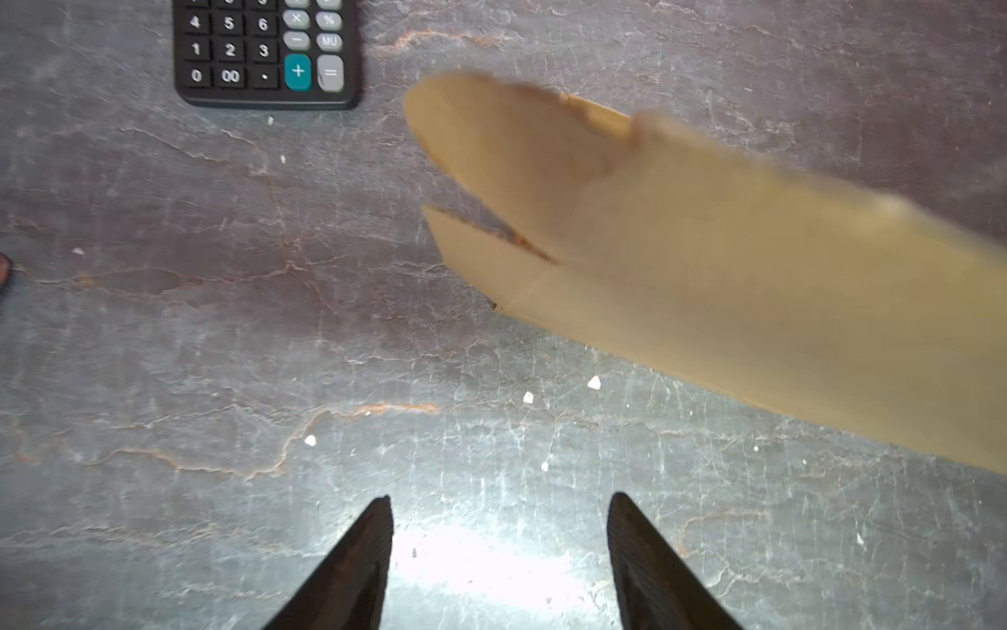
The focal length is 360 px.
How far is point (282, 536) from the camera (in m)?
0.219
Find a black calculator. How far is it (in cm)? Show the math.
Position in the image: (260, 53)
Edge pixels: (174, 54), (360, 54)
Size in the image = 360 - 174 = 186 px
True size ≈ 12.1 cm
Depth = focal length * true size / size in the image = 360 * 12.1 / 186 = 23.4 cm
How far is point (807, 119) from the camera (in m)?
0.302
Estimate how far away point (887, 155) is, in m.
0.304
